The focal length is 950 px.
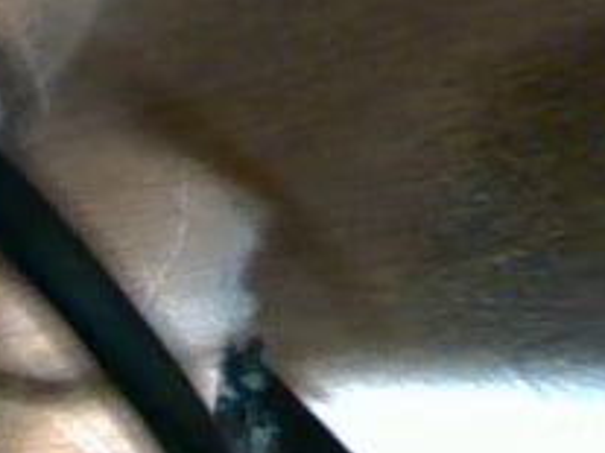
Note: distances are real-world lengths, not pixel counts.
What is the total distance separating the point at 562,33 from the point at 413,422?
43mm

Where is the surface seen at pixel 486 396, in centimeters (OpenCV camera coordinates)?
(1.6, 1.6, 10.0)

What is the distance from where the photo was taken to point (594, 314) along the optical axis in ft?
0.31

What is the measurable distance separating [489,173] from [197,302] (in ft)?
0.11

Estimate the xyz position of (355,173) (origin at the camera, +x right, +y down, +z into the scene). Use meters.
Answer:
(0.004, -0.005, 0.091)

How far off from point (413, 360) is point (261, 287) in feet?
0.05

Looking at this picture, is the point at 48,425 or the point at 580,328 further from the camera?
the point at 48,425

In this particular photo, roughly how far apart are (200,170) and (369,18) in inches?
0.88

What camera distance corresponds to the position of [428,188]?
90mm

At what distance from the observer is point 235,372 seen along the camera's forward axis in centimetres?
10.2

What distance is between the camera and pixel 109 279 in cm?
9.9

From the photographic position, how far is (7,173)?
0.313 feet

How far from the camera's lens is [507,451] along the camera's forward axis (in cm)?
10.3

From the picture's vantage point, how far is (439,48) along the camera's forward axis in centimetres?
8.3

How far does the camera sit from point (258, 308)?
0.10m

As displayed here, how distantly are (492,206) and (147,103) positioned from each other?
0.104 feet

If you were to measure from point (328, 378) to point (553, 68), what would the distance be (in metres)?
0.04

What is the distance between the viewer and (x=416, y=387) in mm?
101

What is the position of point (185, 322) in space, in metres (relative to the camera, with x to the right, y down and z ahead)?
(-0.013, 0.010, 0.103)
